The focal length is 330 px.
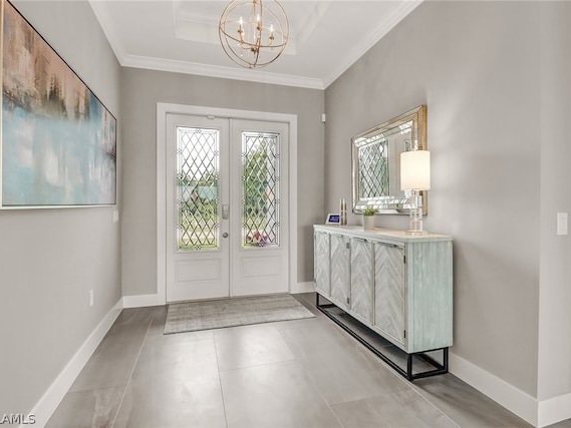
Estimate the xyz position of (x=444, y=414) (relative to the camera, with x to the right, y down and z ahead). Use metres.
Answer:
(0.88, 1.11, 1.81)

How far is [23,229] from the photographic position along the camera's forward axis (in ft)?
5.04

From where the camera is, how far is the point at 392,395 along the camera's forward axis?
1.99m

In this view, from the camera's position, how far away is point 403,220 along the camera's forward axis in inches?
110

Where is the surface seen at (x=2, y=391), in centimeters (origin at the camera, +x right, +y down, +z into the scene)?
(-118, 74, 136)

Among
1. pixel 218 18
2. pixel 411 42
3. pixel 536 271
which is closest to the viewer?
pixel 536 271

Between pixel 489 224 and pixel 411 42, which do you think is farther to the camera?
pixel 411 42

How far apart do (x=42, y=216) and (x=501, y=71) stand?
270 cm

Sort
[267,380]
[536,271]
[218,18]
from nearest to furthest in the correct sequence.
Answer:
1. [536,271]
2. [267,380]
3. [218,18]

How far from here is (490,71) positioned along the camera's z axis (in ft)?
6.50

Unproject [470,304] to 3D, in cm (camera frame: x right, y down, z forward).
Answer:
(121, 59, 213)

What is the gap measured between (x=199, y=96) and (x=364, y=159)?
2116mm

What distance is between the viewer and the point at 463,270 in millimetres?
2191

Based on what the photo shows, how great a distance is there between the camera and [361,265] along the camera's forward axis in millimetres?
2690

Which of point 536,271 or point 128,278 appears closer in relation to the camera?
point 536,271

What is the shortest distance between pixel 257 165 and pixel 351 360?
2.59m

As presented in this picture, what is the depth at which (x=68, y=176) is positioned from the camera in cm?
201

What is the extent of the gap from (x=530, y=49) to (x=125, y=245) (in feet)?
12.7

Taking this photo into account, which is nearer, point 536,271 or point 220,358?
point 536,271

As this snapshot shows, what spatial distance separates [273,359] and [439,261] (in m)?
1.40

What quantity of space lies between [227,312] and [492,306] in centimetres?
252

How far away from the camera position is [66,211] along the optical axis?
2059 millimetres

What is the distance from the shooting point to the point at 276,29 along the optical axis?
11.8 feet
